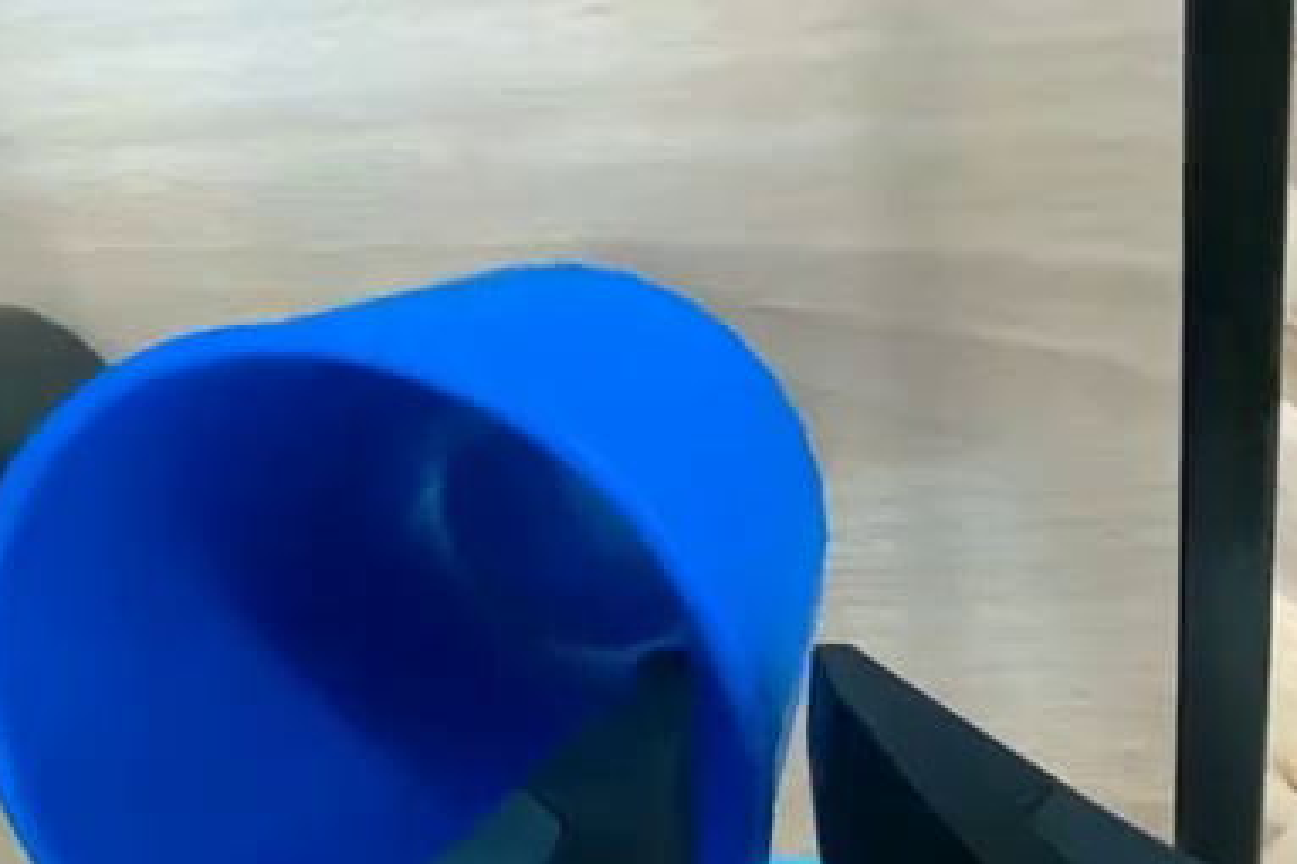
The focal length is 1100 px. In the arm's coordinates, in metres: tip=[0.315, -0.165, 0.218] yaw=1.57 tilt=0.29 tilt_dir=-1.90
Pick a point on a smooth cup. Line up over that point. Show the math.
Smooth cup: at (360, 530)
Where the gripper would land: (766, 689)
Gap right in the picture ≈ -0.064 m
Gap up in the picture ≈ 0.002 m
Picture right, in the arm's axes = (cos(yaw), sin(yaw)) = (cos(1.57), sin(1.57)) = (0.001, 1.000)
Picture up, in the arm's axes = (-sin(yaw), cos(yaw)) = (-1.000, 0.001)
Move = gap right * picture right + gap up * picture up = -0.064 * (0.001, 1.000) + 0.002 * (-1.000, 0.001) = (-0.002, -0.064) m
New position = tip + move = (0.315, -0.165) + (-0.002, -0.064) = (0.313, -0.229) m
Distance to move = sqrt((-0.002)^2 + (-0.064)^2) = 0.064 m
Lined up before moving (within 0.02 m)? 0.064 >= 0.02, so no
